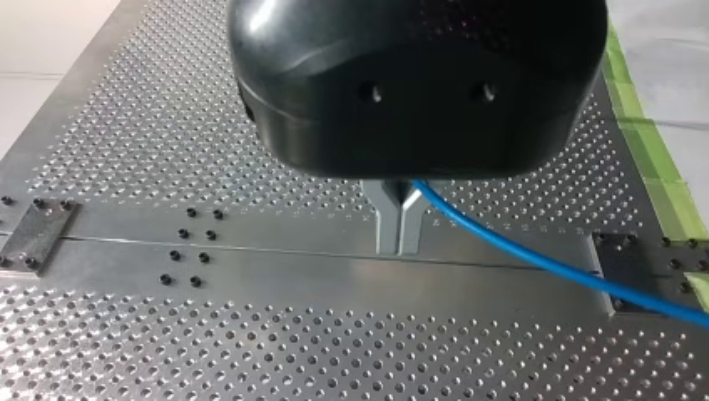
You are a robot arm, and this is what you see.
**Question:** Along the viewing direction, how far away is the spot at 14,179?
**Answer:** 60.3cm

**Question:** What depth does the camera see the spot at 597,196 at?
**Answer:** 60.6cm

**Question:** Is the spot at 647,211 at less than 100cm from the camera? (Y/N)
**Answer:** Y

